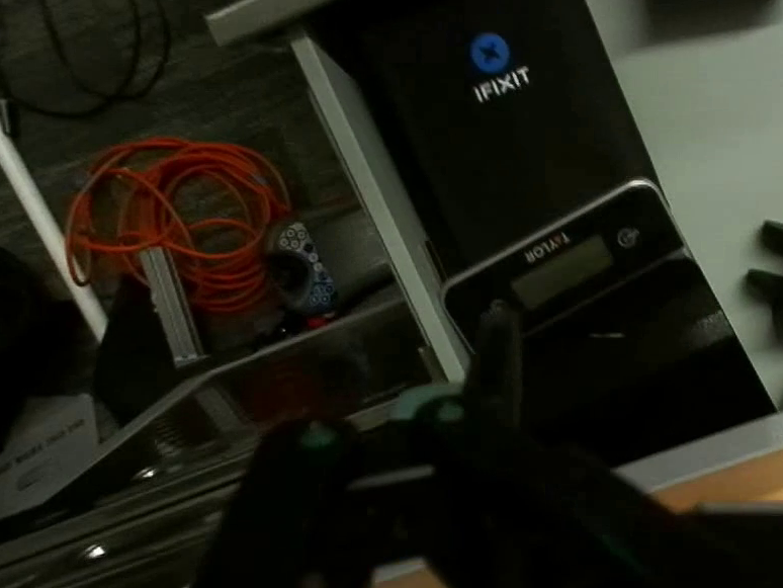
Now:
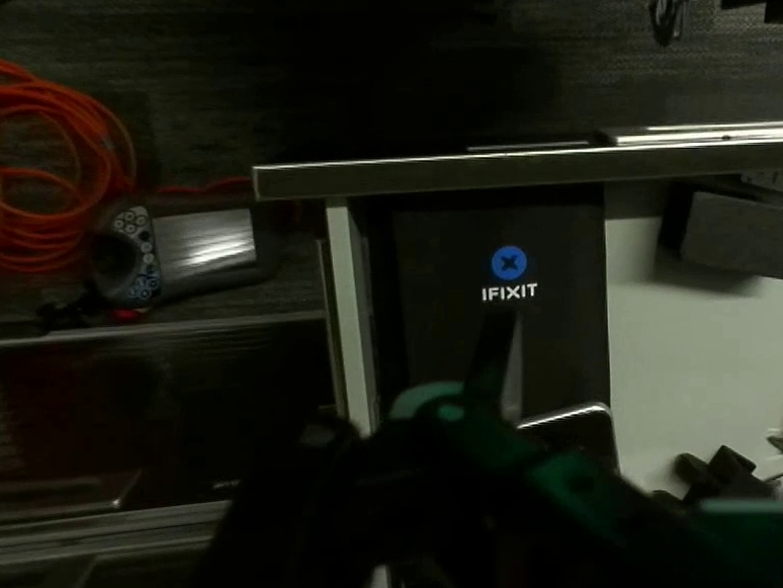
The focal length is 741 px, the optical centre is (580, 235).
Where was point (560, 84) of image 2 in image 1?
out of view
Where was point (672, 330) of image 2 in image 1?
[703, 87]
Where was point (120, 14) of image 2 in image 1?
[236, 64]
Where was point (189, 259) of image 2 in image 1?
[353, 260]
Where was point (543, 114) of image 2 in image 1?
hidden
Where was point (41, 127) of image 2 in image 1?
[208, 183]
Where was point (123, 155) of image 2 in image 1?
[276, 186]
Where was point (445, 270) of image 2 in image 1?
[430, 79]
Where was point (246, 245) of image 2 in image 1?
hidden
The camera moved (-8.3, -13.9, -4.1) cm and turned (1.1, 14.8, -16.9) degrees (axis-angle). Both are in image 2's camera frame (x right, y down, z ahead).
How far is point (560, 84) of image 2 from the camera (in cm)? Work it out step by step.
Match in image 1: out of view, so can't triangulate
Depth by eye ≈ 128.4 cm
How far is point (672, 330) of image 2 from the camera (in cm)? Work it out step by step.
Match in image 1: (703, 87)
Lens distortion: small
Without the rotation = (703, 87) rotated by (-1.1, -14.8, 16.9) degrees = (548, 117)
Disparity in y = 117 − 330 = -213 px
Pixels from centre = 117 − 235 = -118 px
Depth = (focal length × move down − pixels from centre × move ahead) / disparity = (741 × (-13.9) − (-118) × (-4.1)) / (-213) = (-10299.9 − 483.8) / (-213) = -10783.7 / (-213) = 50.6 cm
